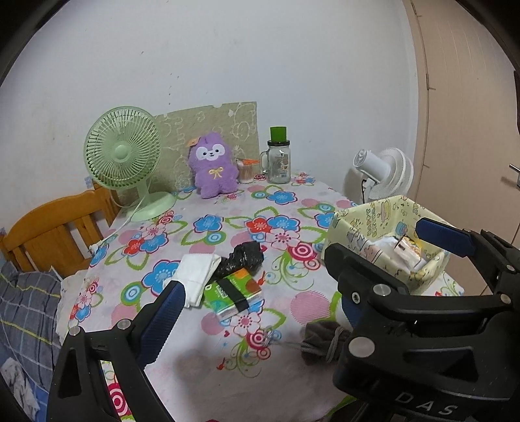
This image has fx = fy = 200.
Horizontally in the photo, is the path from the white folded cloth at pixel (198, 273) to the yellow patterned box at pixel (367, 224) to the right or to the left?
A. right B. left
A. right
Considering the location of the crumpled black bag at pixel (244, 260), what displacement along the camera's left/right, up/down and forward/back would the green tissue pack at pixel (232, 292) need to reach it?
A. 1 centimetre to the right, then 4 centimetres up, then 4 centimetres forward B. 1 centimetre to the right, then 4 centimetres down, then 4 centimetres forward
A. 1 centimetre to the right, then 4 centimetres up, then 4 centimetres forward
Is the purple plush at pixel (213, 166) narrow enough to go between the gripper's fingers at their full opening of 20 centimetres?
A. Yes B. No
A. Yes
